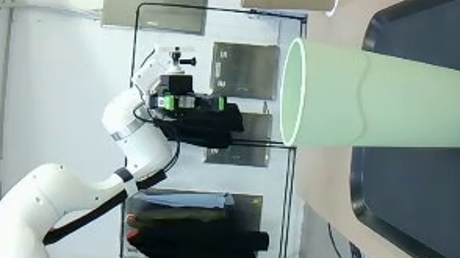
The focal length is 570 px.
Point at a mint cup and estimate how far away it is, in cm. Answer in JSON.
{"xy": [343, 97], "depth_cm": 41.5}
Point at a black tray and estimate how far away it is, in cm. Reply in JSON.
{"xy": [423, 197], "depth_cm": 55.9}
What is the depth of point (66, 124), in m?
4.135
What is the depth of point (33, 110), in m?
4.085
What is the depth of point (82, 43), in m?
4.130
